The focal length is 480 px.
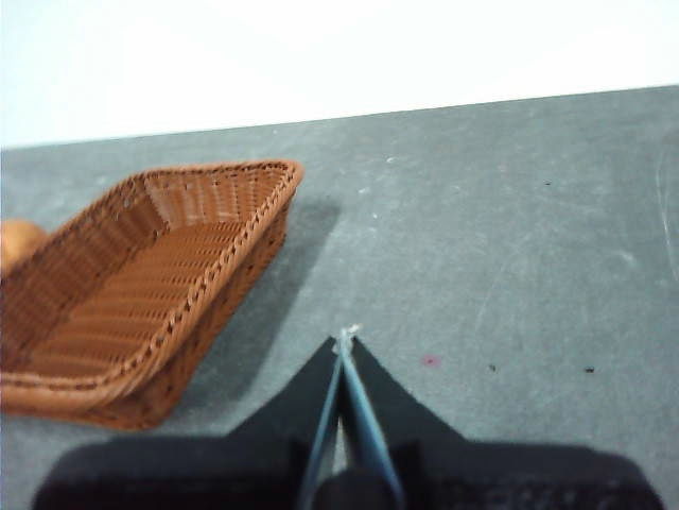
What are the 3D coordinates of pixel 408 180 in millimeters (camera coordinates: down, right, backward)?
(-81, 67, -525)

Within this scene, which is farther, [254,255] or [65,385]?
[254,255]

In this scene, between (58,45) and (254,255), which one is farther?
(58,45)

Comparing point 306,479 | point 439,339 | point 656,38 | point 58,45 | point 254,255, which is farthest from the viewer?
point 58,45

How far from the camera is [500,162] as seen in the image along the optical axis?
20.57 inches

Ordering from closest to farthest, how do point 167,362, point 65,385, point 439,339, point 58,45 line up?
point 65,385
point 167,362
point 439,339
point 58,45

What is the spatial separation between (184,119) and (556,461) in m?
0.862

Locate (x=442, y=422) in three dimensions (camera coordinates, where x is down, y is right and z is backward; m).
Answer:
(0.030, 0.017, -0.086)

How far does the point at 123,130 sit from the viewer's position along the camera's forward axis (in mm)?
854

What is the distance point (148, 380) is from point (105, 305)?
0.578 ft

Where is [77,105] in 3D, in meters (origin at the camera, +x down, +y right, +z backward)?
(-0.260, -0.475, -0.846)

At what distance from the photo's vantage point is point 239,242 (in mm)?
339

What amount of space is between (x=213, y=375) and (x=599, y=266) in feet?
0.925

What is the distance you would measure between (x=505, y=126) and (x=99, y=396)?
0.540 metres

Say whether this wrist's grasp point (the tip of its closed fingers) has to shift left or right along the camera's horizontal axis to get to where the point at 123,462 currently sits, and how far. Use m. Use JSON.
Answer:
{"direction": "left", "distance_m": 0.025}

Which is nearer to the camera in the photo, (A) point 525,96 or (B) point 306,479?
(B) point 306,479

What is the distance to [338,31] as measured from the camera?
69.3cm

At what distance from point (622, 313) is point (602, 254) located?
6.7 cm

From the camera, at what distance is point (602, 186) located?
0.441m

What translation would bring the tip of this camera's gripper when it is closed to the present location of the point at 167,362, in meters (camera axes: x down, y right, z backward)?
(0.034, -0.100, -0.131)

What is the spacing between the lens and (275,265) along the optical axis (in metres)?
0.419

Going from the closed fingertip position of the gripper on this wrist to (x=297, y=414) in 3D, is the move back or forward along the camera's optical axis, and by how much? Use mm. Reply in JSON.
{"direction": "back", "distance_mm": 49}

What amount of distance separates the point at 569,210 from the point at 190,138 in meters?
0.604

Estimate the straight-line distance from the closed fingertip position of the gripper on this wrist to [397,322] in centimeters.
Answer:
20.4

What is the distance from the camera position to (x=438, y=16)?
2.151ft

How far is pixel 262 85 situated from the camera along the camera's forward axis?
76.0cm

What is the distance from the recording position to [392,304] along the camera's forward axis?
13.76 inches
